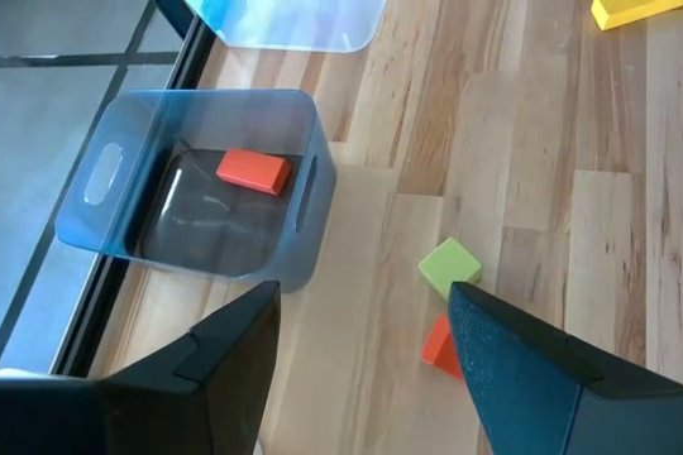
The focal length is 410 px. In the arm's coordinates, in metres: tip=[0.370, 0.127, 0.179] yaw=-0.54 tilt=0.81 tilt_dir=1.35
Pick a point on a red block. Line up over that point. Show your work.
Red block: pixel (440, 344)
Going straight down, the gripper lands at: (433, 362)
Offset right in the image ≈ 0.005 m
Offset up in the image ≈ 0.011 m
Image right, in the arm's axes = (cos(yaw), sin(yaw)) = (cos(-0.54), sin(-0.54)) = (0.858, -0.514)
Image up, in the arm's axes = (-sin(yaw), cos(yaw)) = (0.514, 0.858)
Move = offset right × image right + offset up × image up = 0.005 × (0.858, -0.514) + 0.011 × (0.514, 0.858) = (0.010, 0.007) m
Target = tip + move = (0.370, 0.127) + (0.010, 0.007) = (0.380, 0.134) m
Length of the move = √(0.010² + 0.007²) = 0.012 m
Lined up to begin with (within 0.02 m)? 0.012 < 0.02, so yes
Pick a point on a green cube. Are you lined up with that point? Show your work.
Green cube: pixel (450, 264)
Going straight down, the gripper lands at: (433, 362)
Offset right in the image ≈ 0.017 m
Offset up in the image ≈ 0.061 m
Image right, in the arm's axes = (cos(yaw), sin(yaw)) = (cos(-0.54), sin(-0.54)) = (0.858, -0.514)
Image up, in the arm's axes = (-sin(yaw), cos(yaw)) = (0.514, 0.858)
Move = offset right × image right + offset up × image up = 0.017 × (0.858, -0.514) + 0.061 × (0.514, 0.858) = (0.046, 0.044) m
Target = tip + move = (0.370, 0.127) + (0.046, 0.044) = (0.416, 0.171) m
Length of the move = √(0.046² + 0.044²) = 0.064 m
Lined up (within 0.02 m)? 0.064 ≥ 0.02, so no
